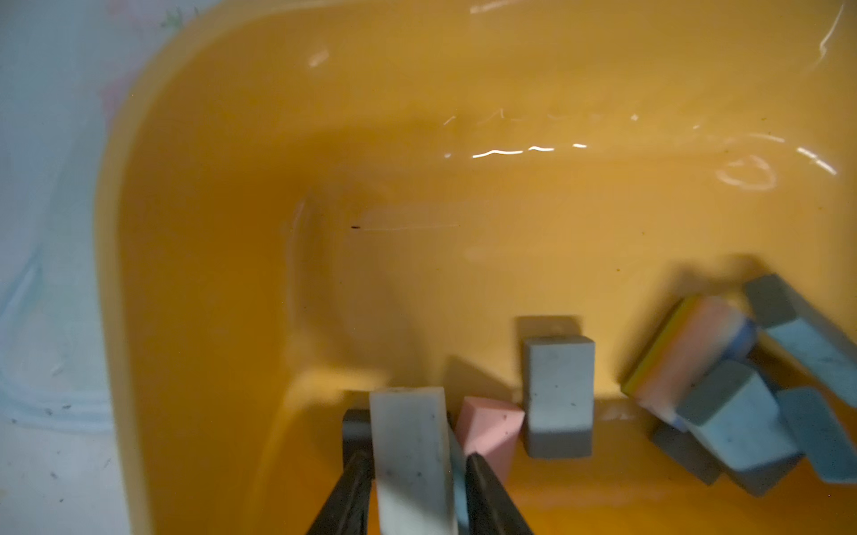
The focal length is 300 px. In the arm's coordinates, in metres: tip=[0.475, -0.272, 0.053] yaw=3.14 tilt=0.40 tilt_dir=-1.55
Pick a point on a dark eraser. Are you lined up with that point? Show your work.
Dark eraser: pixel (676, 442)
Spot straight below the gripper: (421, 450)
Gap right in the picture ≈ 0.099 m
Gap up in the picture ≈ -0.011 m, ignoring height (the point only appears above the landing spot because of the viewpoint)
Picture right, in the arm's axes = (cos(yaw), sin(yaw)) = (cos(3.14), sin(3.14)) = (-1.000, 0.002)
Picture up, in the arm's axes = (-sin(yaw), cos(yaw)) = (-0.002, -1.000)
Move = gap right × picture right + gap up × picture up = 0.099 × (-1.000, 0.002) + (-0.011) × (-0.002, -1.000) = (-0.099, 0.011) m
Target = tip + move = (0.475, -0.272) + (-0.099, 0.011) = (0.376, -0.261) m
Length of the move = √((-0.099)² + 0.011²) = 0.100 m
Lined up (within 0.02 m)? 0.100 ≥ 0.02, so no
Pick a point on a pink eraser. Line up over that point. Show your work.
Pink eraser: pixel (489, 422)
Spot straight below the gripper: (421, 450)
Gap right in the picture ≈ 0.025 m
Gap up in the picture ≈ -0.001 m
Picture right, in the arm's axes = (cos(yaw), sin(yaw)) = (cos(3.14), sin(3.14)) = (-1.000, 0.002)
Picture up, in the arm's axes = (-sin(yaw), cos(yaw)) = (-0.002, -1.000)
Move = gap right × picture right + gap up × picture up = 0.025 × (-1.000, 0.002) + (-0.001) × (-0.002, -1.000) = (-0.025, 0.001) m
Target = tip + move = (0.475, -0.272) + (-0.025, 0.001) = (0.450, -0.271) m
Length of the move = √((-0.025)² + 0.001²) = 0.025 m
Lined up already (within 0.02 m)? 0.025 ≥ 0.02, so no
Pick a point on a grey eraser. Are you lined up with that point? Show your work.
Grey eraser: pixel (558, 359)
Spot straight below the gripper: (421, 450)
Gap right in the picture ≈ 0.051 m
Gap up in the picture ≈ 0.021 m
Picture right, in the arm's axes = (cos(yaw), sin(yaw)) = (cos(3.14), sin(3.14)) = (-1.000, 0.002)
Picture up, in the arm's axes = (-sin(yaw), cos(yaw)) = (-0.002, -1.000)
Move = gap right × picture right + gap up × picture up = 0.051 × (-1.000, 0.002) + 0.021 × (-0.002, -1.000) = (-0.051, -0.021) m
Target = tip + move = (0.475, -0.272) + (-0.051, -0.021) = (0.424, -0.293) m
Length of the move = √((-0.051)² + (-0.021)²) = 0.055 m
Lined up (within 0.02 m)? 0.055 ≥ 0.02, so no
